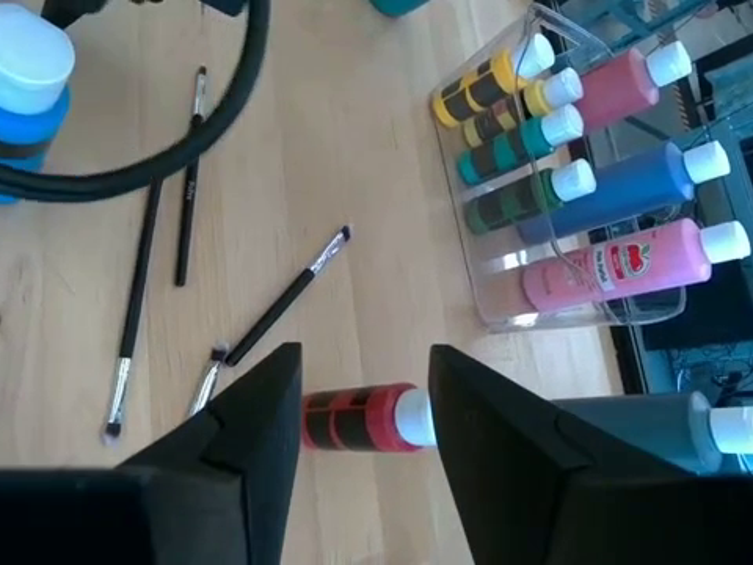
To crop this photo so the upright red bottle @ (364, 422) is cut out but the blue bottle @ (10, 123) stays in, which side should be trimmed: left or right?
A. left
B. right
B.
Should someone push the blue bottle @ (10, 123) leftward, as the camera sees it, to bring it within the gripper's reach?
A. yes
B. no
B.
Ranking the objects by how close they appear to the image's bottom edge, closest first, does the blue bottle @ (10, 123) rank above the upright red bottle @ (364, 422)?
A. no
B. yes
A.
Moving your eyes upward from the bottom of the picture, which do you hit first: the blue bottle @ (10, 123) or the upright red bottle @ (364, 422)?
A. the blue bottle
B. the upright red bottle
B.
